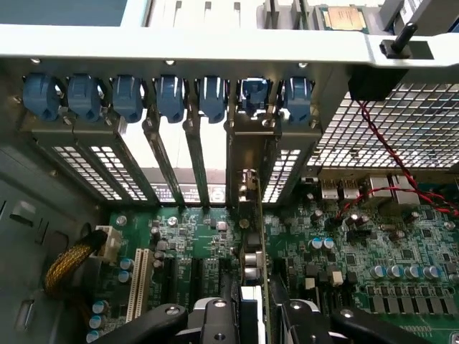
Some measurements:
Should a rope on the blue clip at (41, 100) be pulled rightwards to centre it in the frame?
yes
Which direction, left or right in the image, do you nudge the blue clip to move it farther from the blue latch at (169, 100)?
left
